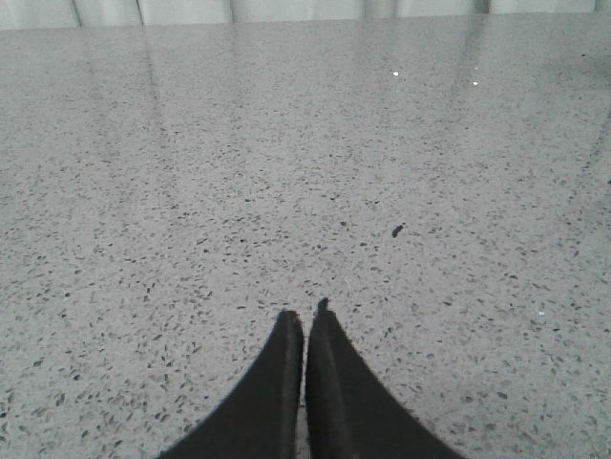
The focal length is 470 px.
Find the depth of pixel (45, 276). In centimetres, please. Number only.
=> 20.3
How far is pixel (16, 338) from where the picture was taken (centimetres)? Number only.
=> 17.6
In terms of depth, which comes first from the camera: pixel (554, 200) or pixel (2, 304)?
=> pixel (2, 304)
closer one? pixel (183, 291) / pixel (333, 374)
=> pixel (333, 374)
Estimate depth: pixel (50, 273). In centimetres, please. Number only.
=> 20.5
